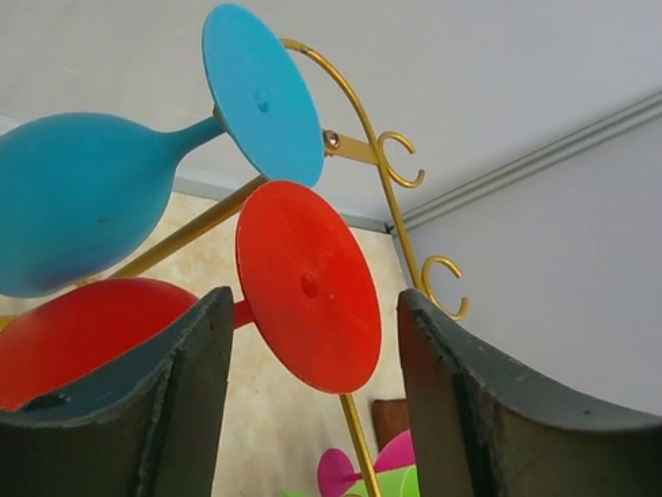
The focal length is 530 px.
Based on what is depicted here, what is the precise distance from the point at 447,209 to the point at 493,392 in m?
0.984

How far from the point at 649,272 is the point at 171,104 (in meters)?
0.763

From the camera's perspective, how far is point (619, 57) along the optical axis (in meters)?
0.704

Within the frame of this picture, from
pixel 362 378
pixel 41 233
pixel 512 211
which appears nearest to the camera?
pixel 362 378

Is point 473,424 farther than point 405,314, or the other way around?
point 405,314

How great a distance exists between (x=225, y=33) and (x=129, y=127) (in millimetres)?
72

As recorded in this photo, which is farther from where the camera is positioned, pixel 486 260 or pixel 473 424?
pixel 486 260

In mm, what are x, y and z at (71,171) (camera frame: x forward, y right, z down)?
(214, -108, -32)

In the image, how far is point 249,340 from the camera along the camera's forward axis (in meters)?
0.629

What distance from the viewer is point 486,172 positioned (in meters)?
0.985

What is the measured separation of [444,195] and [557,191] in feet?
0.658

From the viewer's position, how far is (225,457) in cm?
53.8

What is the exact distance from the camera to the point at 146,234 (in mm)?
249

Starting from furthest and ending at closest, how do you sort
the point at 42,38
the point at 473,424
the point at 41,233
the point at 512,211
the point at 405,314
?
the point at 512,211 → the point at 42,38 → the point at 41,233 → the point at 405,314 → the point at 473,424

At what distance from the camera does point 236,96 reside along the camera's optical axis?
0.179m

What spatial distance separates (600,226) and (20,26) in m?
0.865

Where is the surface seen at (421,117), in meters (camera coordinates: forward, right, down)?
(0.709, 0.121, -0.176)

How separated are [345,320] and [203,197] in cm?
51.4

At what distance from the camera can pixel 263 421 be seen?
597 mm

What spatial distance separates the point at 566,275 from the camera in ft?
3.014

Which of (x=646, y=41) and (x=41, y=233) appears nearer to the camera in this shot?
(x=41, y=233)

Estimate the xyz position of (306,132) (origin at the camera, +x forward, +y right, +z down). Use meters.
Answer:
(0.218, -0.010, -0.048)

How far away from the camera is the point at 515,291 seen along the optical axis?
3.166ft
